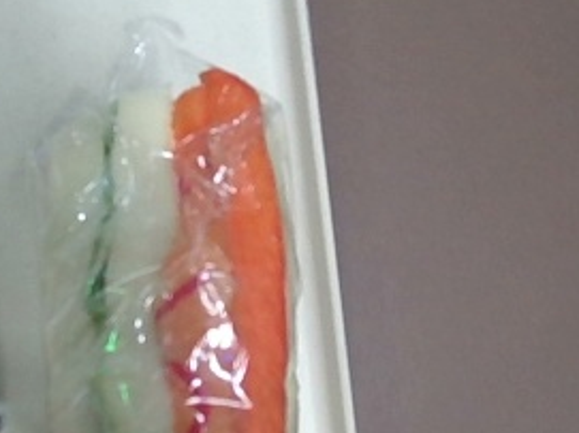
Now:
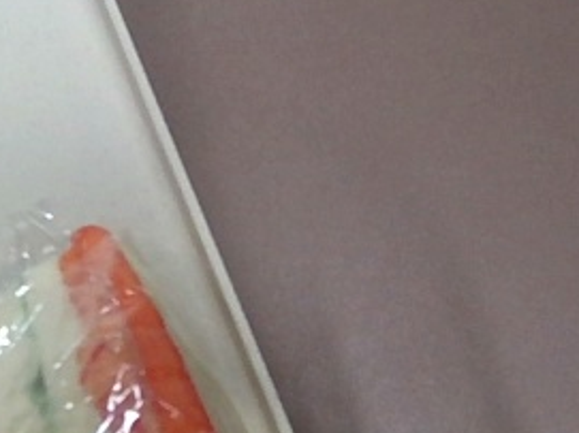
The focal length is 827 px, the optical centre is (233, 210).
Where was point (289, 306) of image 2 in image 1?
[381, 406]
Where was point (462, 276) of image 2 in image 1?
[522, 415]
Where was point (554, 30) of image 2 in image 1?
out of view
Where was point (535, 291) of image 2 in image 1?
out of view
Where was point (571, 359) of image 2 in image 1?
out of view
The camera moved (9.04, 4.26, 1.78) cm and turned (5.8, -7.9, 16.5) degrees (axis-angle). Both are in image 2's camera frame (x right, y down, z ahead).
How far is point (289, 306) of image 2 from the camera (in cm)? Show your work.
Same point in image 1: (381, 406)
Lens distortion: small
Corrected for the turn = (381, 406) rotated by (-5.8, 7.9, -16.5) degrees = (573, 434)
Disparity in x = 573 - 289 = 284 px
Pixels from centre = 573 - 233 = 340 px
Depth = (focal length × move right - pixels from centre × move ahead) / disparity = (827 × 9.04 - 340 × 1.78) / 284 = (7476.08 - 605.2) / 284 = 6870.88 / 284 = 24.2 cm
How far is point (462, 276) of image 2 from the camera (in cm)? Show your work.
Same point in image 1: (522, 415)
Lens distortion: small
Corrected for the turn = (522, 415) rotated by (-5.8, 7.9, -16.5) degrees = (731, 405)
Disparity in x = 731 - 462 = 269 px
Pixels from centre = 731 - 233 = 498 px
Depth = (focal length × move right - pixels from centre × move ahead) / disparity = (827 × 9.04 - 498 × 1.78) / 269 = (7476.08 - 886.44) / 269 = 6589.64 / 269 = 24.5 cm
